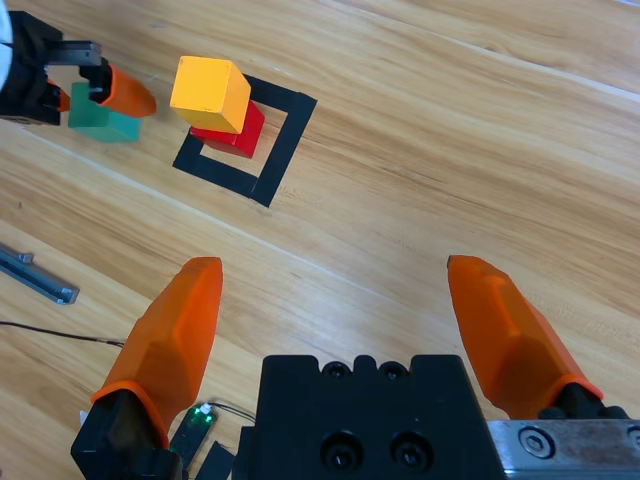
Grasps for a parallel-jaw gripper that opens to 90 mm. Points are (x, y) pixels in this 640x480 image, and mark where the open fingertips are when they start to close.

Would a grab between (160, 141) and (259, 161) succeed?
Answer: No

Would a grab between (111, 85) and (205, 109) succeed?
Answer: No

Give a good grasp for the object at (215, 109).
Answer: [[216, 55], [219, 155]]

